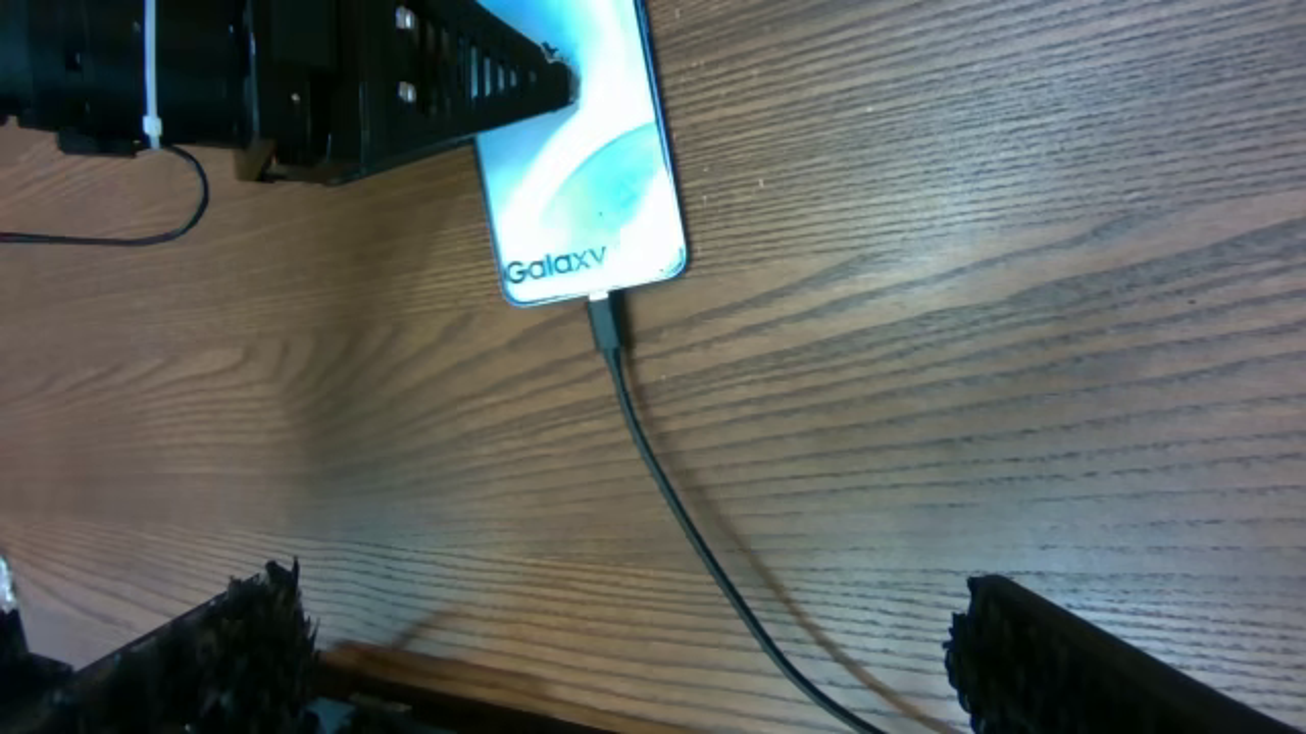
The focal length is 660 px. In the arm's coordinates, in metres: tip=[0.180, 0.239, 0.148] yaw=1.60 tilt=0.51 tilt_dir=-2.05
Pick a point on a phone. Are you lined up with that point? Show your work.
Phone: at (578, 174)
Spot straight below the gripper: (847, 389)
Offset right in the image ≈ -0.106 m
Offset up in the image ≈ 0.076 m
Image right, in the arm's axes = (cos(yaw), sin(yaw)) = (cos(1.60), sin(1.60)) = (-0.029, 1.000)
Image up, in the arm's axes = (-sin(yaw), cos(yaw)) = (-1.000, -0.029)
Move = offset right × image right + offset up × image up = -0.106 × (-0.029, 1.000) + 0.076 × (-1.000, -0.029) = (-0.073, -0.108) m
Goal = tip + move = (0.180, 0.239) + (-0.073, -0.108) = (0.107, 0.131) m
Length of the move = √((-0.073)² + (-0.108)²) = 0.130 m
Lined up (within 0.02 m)? 0.130 ≥ 0.02, so no
